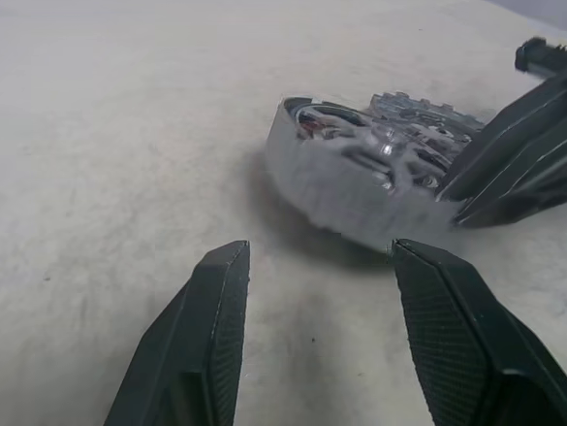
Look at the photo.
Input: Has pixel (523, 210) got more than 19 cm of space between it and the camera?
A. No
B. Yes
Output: A
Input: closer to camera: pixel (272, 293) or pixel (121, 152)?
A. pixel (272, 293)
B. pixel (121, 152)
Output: A
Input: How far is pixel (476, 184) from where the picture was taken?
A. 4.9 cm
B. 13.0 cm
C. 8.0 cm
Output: B
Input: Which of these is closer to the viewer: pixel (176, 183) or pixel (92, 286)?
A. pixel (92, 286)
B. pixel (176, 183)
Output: A
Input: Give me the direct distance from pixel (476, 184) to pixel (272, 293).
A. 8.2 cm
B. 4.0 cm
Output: A
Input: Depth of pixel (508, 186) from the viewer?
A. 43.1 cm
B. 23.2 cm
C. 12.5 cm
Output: C
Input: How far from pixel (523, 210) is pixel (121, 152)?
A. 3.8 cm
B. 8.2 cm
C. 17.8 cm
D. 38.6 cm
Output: C
